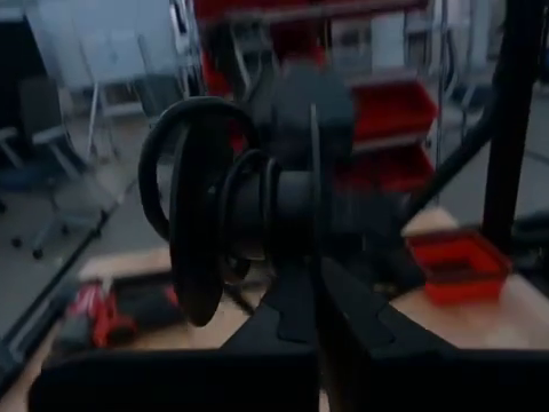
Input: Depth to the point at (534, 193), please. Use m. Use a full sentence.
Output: The camera sees the point at (534, 193) at a depth of 2.46 m.
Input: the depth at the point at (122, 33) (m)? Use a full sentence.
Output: The estimated depth of the point at (122, 33) from the camera is 3.92 m.
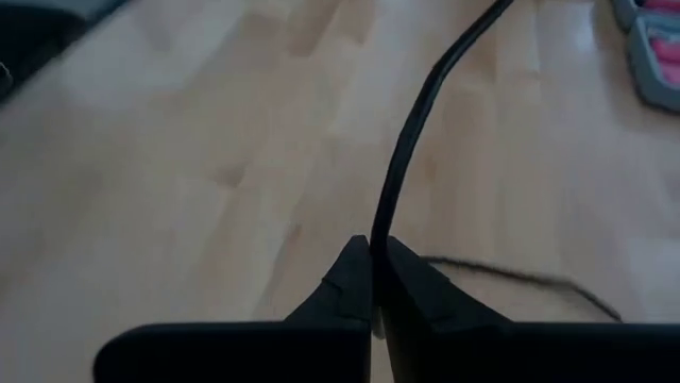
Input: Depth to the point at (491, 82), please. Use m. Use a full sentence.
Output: The camera sees the point at (491, 82) at a depth of 0.31 m.
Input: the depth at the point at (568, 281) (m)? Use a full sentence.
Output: The estimated depth of the point at (568, 281) from the camera is 0.21 m.
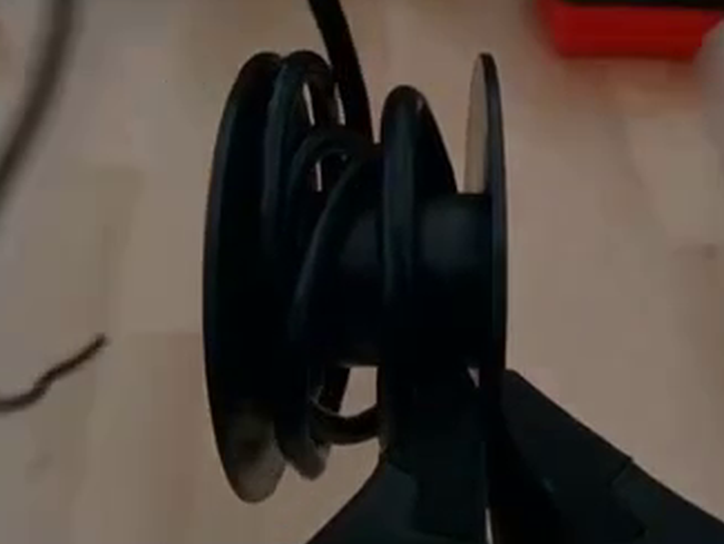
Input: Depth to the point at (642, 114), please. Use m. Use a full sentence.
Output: The camera sees the point at (642, 114) at a depth of 0.40 m.
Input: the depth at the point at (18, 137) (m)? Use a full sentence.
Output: The estimated depth of the point at (18, 137) from the camera is 0.39 m.
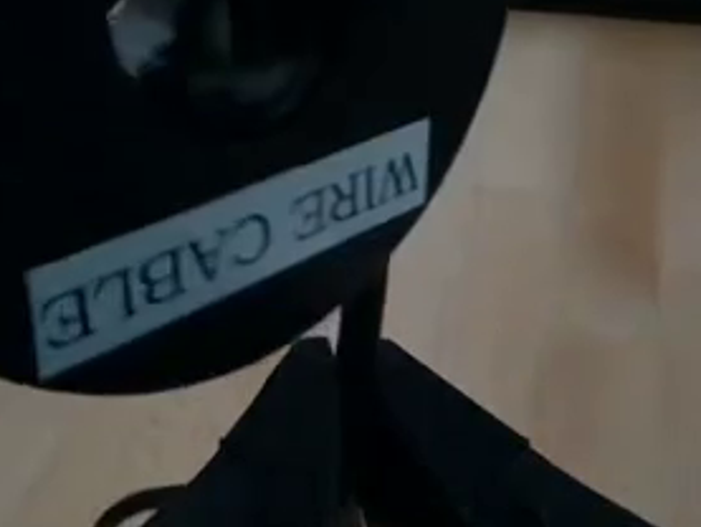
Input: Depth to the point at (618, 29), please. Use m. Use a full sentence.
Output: The camera sees the point at (618, 29) at a depth of 0.52 m.
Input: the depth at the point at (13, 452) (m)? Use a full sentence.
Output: The estimated depth of the point at (13, 452) from the camera is 0.31 m.
